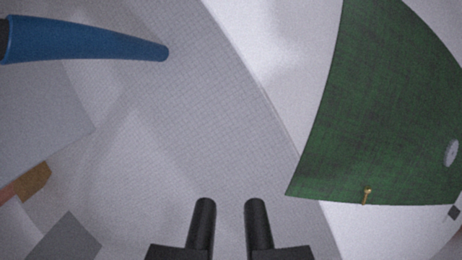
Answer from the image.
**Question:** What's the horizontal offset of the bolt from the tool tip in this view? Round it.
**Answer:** Right: 0.16 meters

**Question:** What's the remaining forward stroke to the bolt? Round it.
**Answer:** 0.06 meters

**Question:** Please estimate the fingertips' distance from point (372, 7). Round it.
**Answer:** 0.21 meters

